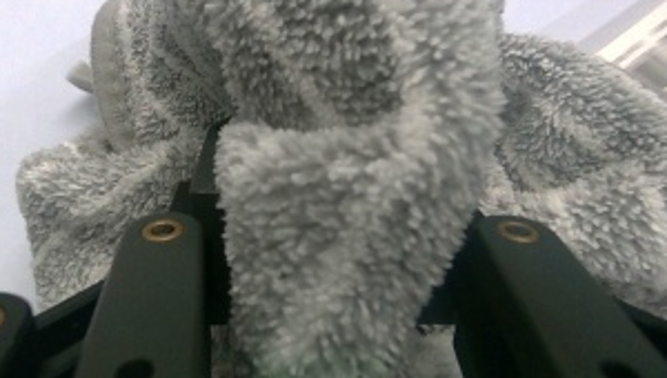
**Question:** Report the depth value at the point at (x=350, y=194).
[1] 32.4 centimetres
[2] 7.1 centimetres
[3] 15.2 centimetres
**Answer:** 2

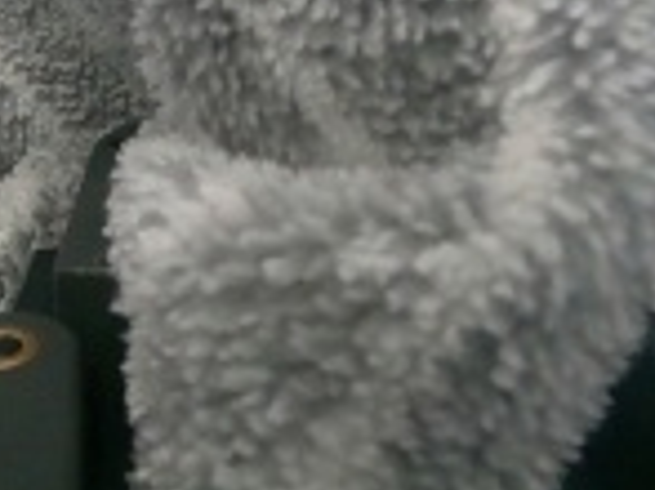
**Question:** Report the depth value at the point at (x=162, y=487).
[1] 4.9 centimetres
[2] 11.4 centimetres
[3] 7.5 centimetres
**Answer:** 3

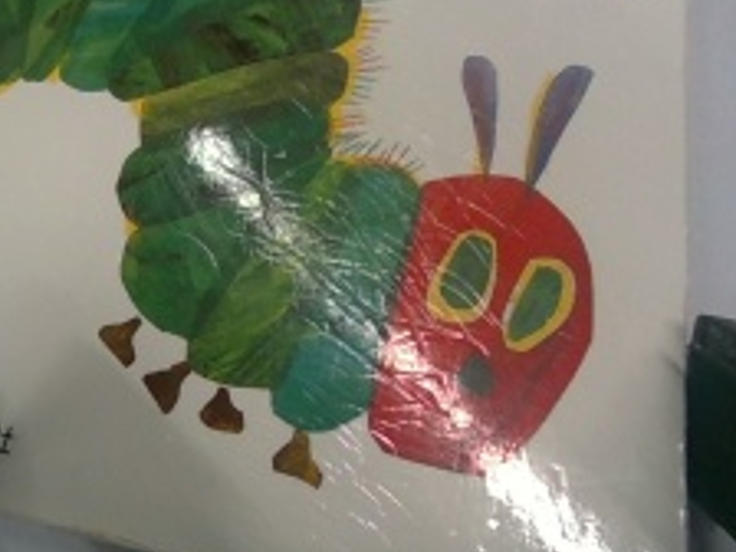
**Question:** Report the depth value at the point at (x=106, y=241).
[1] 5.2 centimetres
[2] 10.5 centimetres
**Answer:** 2

